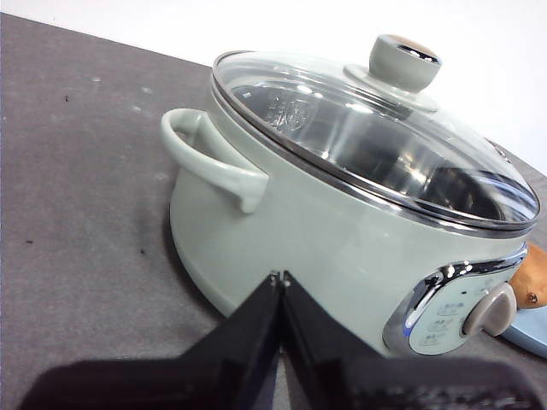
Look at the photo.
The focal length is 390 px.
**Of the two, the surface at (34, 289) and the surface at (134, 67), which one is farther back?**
The surface at (134, 67).

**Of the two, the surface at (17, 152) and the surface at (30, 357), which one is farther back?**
The surface at (17, 152).

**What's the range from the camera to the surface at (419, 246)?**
Approximately 7.4 in.

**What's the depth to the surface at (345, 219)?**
Approximately 7.2 in.

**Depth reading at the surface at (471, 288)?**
Approximately 8.2 in.

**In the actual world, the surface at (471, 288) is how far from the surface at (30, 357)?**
Approximately 9.3 in.

